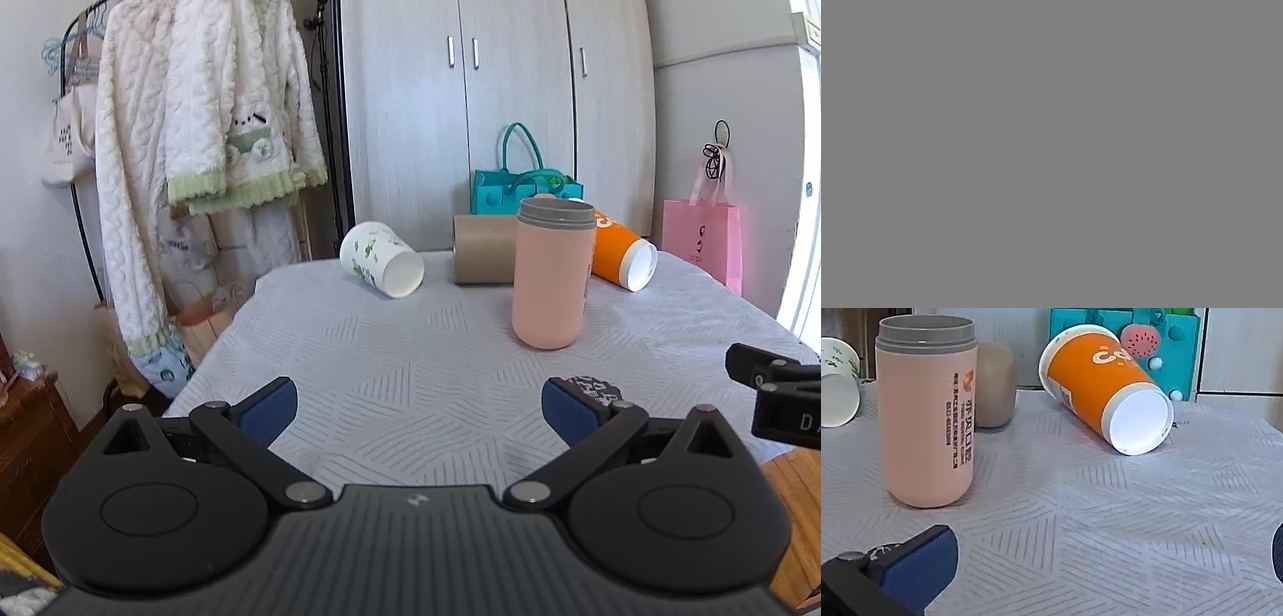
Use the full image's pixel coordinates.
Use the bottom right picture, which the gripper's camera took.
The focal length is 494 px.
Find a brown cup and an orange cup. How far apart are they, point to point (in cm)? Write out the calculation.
Brown cup: at (997, 383), depth ≈ 40.3 cm
Orange cup: at (1107, 386), depth ≈ 40.1 cm
Gap across the image ≈ 9.3 cm
Depth gap = 40.3 - 40.1 = 0.2 cm
Straight-line distance = √(gap across the image² + depth gap²) = √(9.3² + 0.2²) = 9.3 cm
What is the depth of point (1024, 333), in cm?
111.8
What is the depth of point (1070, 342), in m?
0.464
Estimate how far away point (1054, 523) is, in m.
0.294
